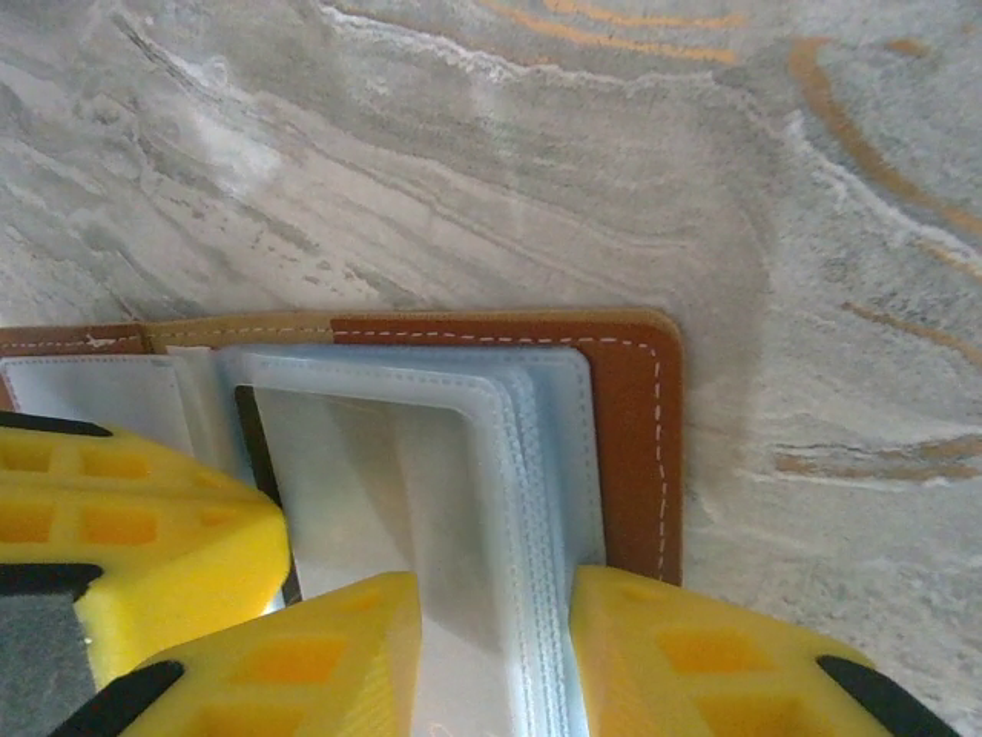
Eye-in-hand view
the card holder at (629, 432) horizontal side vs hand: right
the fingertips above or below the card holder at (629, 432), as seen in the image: below
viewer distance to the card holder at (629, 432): 0.08 m
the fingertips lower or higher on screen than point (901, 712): higher
